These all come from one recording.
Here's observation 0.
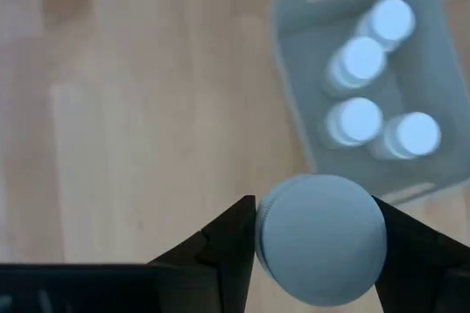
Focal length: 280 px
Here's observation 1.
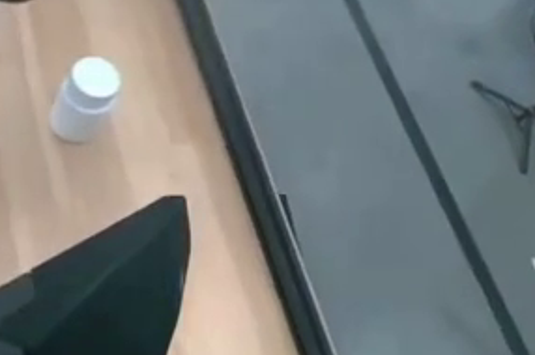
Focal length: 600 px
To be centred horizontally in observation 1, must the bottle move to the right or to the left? Right.
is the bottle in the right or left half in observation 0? Right.
